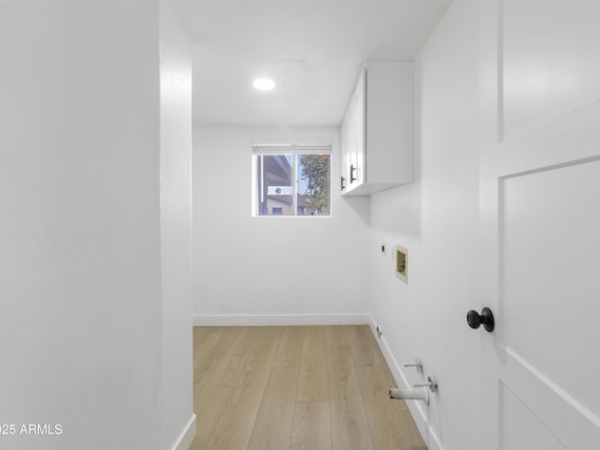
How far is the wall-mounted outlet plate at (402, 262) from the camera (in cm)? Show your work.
Opposite edges: (401, 246), (401, 281)
Physical size ≈ 25.3 cm
Apparent size = 281 - 246 = 35 px
Focal length ≈ 310 px
Distance = focal length · physical size / apparent size = 310 · 25.3 / 35 = 224.1 cm
